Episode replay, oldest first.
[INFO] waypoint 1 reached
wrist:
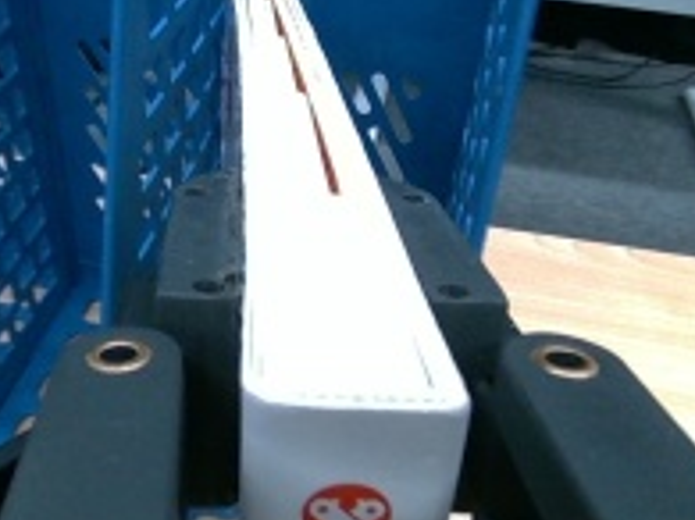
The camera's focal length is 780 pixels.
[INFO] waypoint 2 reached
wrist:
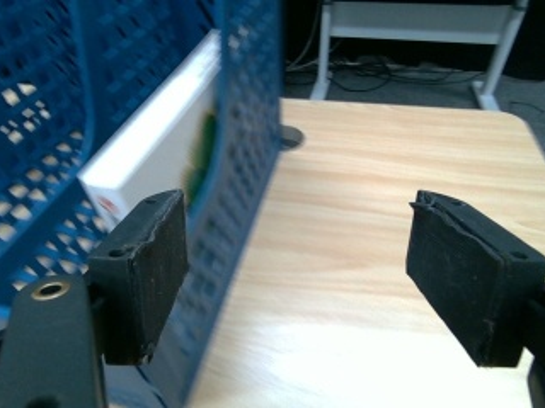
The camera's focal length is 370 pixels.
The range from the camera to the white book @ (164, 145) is 163 mm.
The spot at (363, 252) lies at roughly 273 mm from the camera.
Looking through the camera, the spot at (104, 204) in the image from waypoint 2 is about 148 mm away.
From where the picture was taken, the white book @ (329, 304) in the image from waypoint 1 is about 77 mm away.
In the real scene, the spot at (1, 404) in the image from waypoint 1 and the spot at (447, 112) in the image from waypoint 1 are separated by 213 mm, point to point.
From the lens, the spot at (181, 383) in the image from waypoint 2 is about 192 mm away.
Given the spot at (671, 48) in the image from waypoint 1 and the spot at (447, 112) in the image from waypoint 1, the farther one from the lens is the spot at (671, 48) in the image from waypoint 1.
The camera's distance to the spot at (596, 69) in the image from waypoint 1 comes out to 1942 mm.
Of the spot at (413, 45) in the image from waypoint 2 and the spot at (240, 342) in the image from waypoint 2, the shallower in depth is the spot at (240, 342) in the image from waypoint 2.
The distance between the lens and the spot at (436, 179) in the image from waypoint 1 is 296 mm.
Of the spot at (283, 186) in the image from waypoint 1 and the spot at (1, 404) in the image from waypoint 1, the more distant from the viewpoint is the spot at (1, 404) in the image from waypoint 1.
